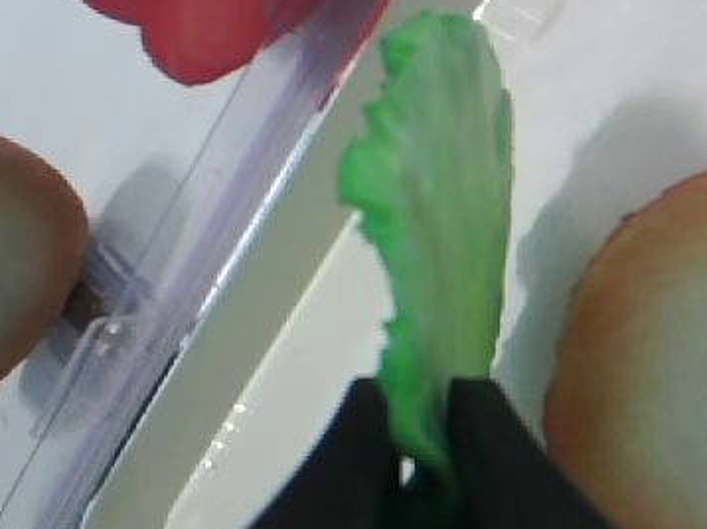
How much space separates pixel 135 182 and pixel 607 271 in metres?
0.150

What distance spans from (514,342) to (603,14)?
0.250ft

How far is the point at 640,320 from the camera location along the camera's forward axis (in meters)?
0.189

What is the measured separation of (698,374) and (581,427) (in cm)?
2.8

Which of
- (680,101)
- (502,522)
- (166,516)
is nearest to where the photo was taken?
(502,522)

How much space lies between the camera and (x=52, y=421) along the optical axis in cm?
30.1

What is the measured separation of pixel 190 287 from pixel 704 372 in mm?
146

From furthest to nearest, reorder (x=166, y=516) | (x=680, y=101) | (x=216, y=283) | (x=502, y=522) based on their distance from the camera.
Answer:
(x=166, y=516), (x=216, y=283), (x=680, y=101), (x=502, y=522)

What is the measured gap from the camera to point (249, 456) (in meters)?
0.263

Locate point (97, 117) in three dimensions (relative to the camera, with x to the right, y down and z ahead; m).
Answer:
(-0.076, -0.044, 0.295)

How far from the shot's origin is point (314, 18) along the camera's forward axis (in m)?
0.245

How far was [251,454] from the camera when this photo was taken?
0.863 feet

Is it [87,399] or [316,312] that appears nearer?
[316,312]

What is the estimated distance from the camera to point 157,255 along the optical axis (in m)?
0.282

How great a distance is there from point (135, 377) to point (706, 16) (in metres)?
0.180

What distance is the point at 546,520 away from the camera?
0.274 ft

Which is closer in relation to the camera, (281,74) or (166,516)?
(281,74)

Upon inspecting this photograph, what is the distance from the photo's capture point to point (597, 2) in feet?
0.687

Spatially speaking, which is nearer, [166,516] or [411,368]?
[411,368]

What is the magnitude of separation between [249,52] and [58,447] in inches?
5.60

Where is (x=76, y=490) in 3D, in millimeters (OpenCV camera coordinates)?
(-80, 66, 290)

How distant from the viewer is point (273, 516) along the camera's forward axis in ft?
0.282

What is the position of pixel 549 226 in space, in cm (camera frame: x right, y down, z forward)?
(4.4, -0.9, 21.5)
